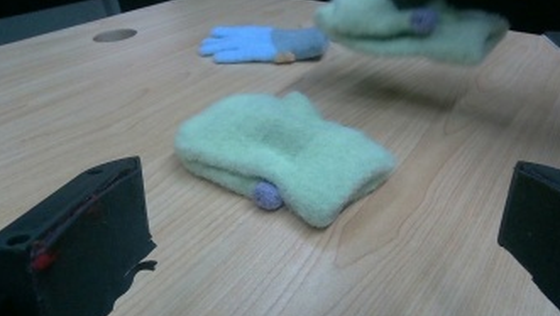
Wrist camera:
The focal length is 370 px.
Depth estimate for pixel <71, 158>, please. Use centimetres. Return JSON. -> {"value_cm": 23}
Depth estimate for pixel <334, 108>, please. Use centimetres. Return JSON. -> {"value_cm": 27}
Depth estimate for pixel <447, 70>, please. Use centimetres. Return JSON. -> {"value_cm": 31}
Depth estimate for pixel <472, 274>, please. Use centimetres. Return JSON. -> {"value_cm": 15}
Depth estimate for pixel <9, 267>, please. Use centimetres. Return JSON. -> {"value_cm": 6}
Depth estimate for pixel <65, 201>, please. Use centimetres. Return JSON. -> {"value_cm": 7}
